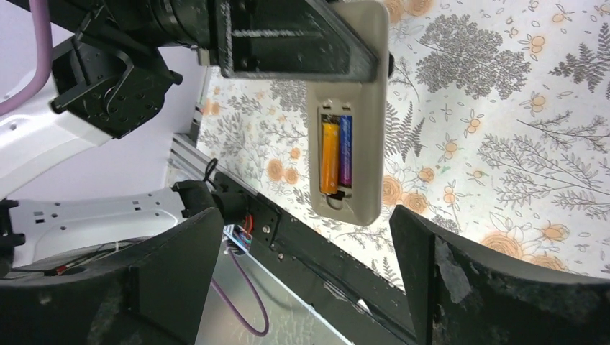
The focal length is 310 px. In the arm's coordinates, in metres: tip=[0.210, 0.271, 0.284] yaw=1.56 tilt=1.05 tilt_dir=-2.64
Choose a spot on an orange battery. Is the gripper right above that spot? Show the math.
Orange battery: pixel (329, 169)
Where the gripper would land: (366, 204)
Gap right in the picture ≈ -0.017 m
Gap up in the picture ≈ 0.022 m
Picture right, in the arm's axes = (cos(yaw), sin(yaw)) = (cos(1.56), sin(1.56)) = (0.011, 1.000)
Picture up, in the arm's axes = (-sin(yaw), cos(yaw)) = (-1.000, 0.011)
Move = gap right · picture right + gap up · picture up = -0.017 · (0.011, 1.000) + 0.022 · (-1.000, 0.011) = (-0.022, -0.017) m
Goal = tip + move = (0.210, 0.271) + (-0.022, -0.017) = (0.188, 0.254) m
Length of the move = √((-0.022)² + (-0.017)²) = 0.028 m
Lined up (within 0.02 m)? 0.028 ≥ 0.02, so no
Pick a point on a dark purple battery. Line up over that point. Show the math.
Dark purple battery: pixel (344, 118)
Where the gripper would land: (366, 204)
Gap right in the picture ≈ -0.005 m
Gap up in the picture ≈ 0.050 m
Picture right, in the arm's axes = (cos(yaw), sin(yaw)) = (cos(1.56), sin(1.56)) = (0.011, 1.000)
Picture up, in the arm's axes = (-sin(yaw), cos(yaw)) = (-1.000, 0.011)
Move = gap right · picture right + gap up · picture up = -0.005 · (0.011, 1.000) + 0.050 · (-1.000, 0.011) = (-0.050, -0.004) m
Goal = tip + move = (0.210, 0.271) + (-0.050, -0.004) = (0.160, 0.267) m
Length of the move = √((-0.050)² + (-0.004)²) = 0.050 m
Lined up to begin with (within 0.02 m)? 0.050 ≥ 0.02, so no
